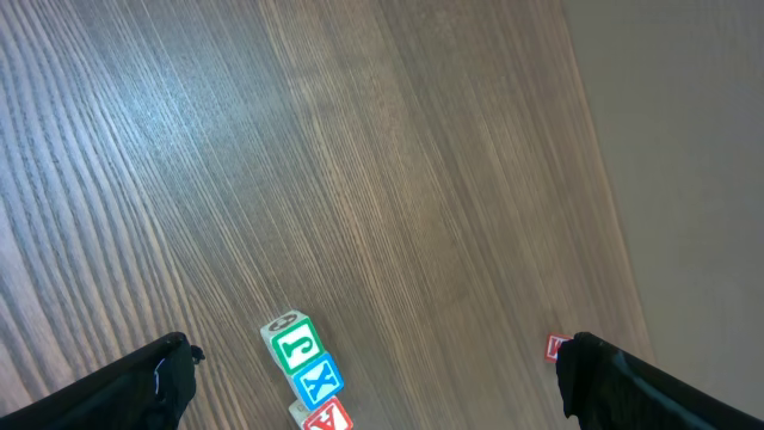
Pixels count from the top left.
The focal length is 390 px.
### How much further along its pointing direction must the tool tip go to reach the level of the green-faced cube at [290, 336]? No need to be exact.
13 cm

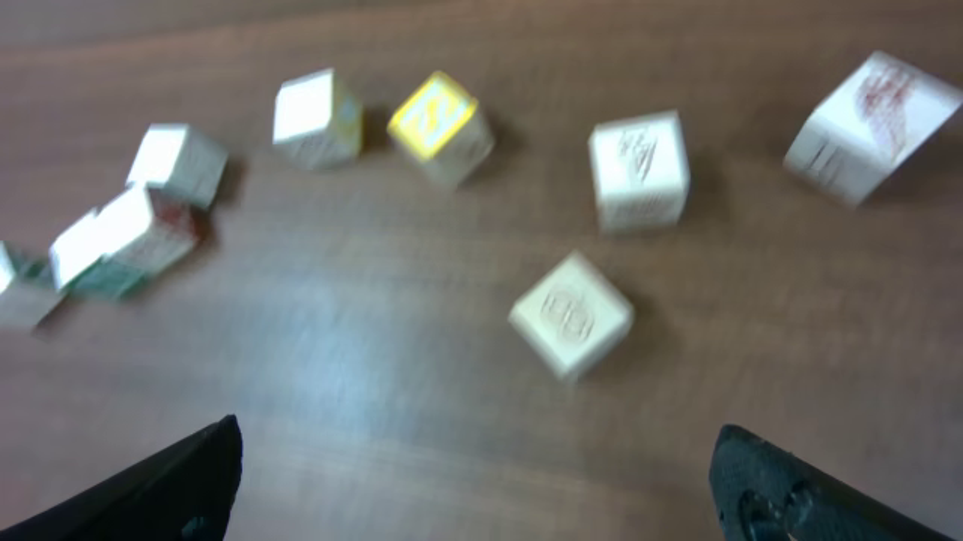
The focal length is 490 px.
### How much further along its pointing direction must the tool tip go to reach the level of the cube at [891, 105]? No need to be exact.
9 cm

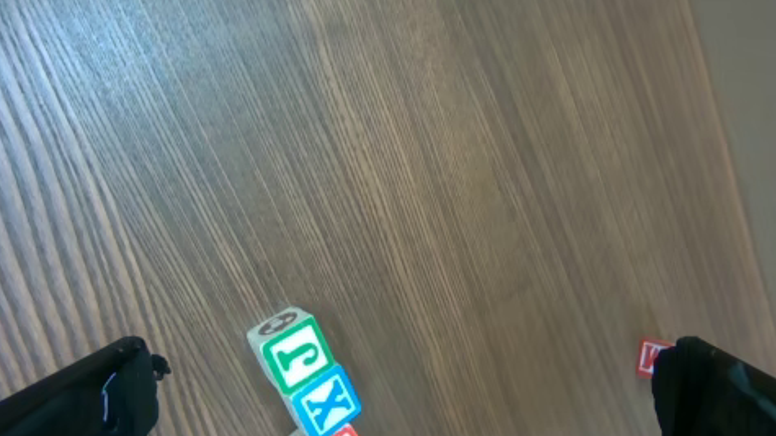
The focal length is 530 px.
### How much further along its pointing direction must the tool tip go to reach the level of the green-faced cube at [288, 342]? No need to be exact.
12 cm

